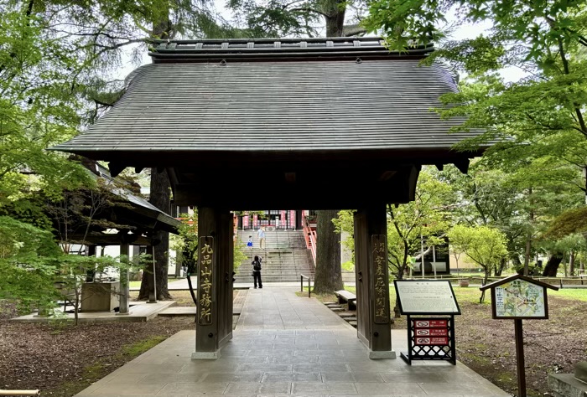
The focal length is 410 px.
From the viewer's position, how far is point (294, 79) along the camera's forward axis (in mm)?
8094

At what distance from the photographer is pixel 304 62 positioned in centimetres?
877

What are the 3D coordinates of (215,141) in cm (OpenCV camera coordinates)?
(-113, -81, 591)

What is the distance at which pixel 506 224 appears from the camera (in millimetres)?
22547

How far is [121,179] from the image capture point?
1201 cm

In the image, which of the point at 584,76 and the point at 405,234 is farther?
the point at 405,234

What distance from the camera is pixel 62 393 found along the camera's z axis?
219 inches

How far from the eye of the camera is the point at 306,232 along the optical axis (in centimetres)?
2761

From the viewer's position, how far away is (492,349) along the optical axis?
8.12 m

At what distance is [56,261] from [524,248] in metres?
24.3

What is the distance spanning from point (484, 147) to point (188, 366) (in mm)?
5379

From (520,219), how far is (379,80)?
58.9 feet

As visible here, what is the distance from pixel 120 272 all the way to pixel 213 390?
22.4ft

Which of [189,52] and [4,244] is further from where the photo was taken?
[189,52]

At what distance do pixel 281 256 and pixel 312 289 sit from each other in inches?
314

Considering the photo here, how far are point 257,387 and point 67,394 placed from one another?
2.58m

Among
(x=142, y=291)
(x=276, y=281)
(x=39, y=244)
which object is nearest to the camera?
(x=39, y=244)

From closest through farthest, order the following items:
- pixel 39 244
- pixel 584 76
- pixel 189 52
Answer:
1. pixel 584 76
2. pixel 39 244
3. pixel 189 52

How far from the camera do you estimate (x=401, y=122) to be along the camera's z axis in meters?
6.52

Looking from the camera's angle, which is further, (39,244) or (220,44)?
(220,44)

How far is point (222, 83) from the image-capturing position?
26.0ft

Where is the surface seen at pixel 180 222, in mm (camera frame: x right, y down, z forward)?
(-3911, 829, 14234)

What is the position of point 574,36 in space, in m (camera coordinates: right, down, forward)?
(2.67, -1.54, 3.90)
